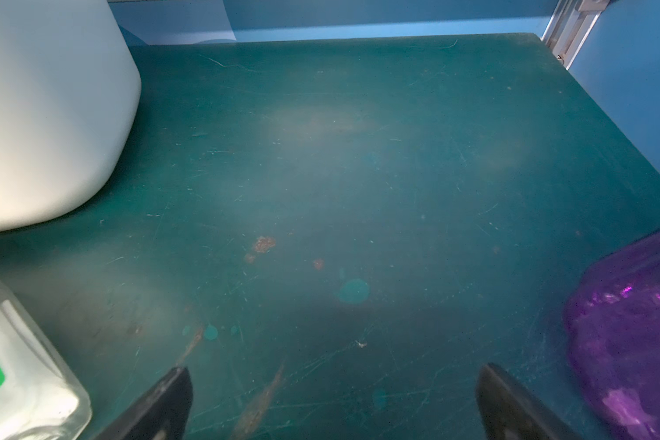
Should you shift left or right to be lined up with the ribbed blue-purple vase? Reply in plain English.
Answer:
In the photo, the ribbed blue-purple vase is found to the right of the gripper.
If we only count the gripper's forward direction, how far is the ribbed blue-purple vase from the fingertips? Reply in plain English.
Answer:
Along the gripper's pointing direction, the ribbed blue-purple vase lies ahead of the fingertips by 19 mm.
